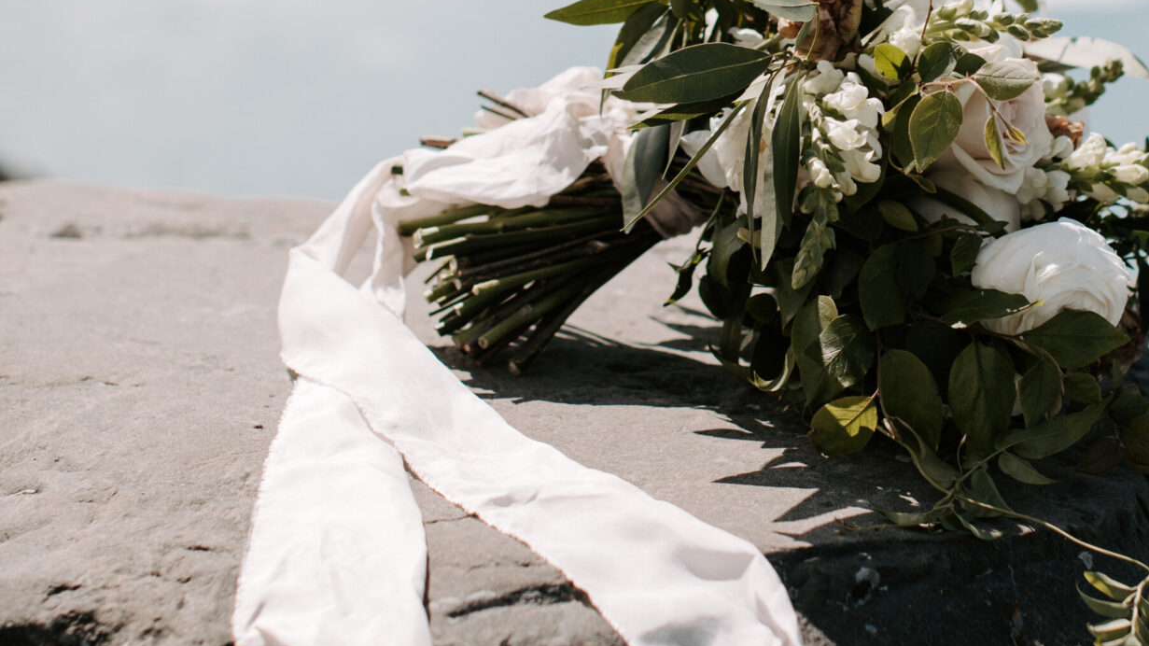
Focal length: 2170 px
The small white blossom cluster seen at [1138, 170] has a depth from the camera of 94.6 cm.
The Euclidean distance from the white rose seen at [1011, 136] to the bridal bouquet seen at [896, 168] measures 5.9 cm.
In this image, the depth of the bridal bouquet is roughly 94.4 cm.
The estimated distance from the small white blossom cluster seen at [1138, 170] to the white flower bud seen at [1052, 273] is 8.2 cm.
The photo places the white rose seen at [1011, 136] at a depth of 91.1 cm.
